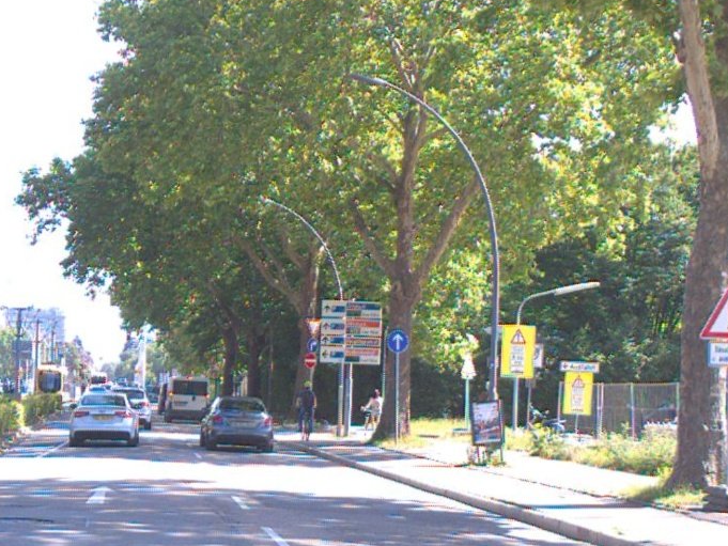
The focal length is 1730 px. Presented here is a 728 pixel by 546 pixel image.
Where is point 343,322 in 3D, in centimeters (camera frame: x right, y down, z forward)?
(-75, 166, 6150)

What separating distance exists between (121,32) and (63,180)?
98.9 feet

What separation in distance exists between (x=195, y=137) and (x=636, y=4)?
82.4ft

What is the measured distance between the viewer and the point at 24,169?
248 feet

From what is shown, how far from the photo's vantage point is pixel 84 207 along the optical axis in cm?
7335

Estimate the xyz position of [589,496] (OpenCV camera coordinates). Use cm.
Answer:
(331, 316, 2598)

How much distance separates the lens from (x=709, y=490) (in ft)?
80.0

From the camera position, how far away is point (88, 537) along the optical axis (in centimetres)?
1606

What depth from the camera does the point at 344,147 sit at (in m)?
51.5

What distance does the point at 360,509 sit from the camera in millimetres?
22659

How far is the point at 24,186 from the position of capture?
251 ft

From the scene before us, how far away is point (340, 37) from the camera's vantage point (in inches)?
1879

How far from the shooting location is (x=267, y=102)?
47953 mm

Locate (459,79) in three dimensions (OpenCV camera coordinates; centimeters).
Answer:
(222, -439, 4237)

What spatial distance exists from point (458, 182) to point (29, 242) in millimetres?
30962
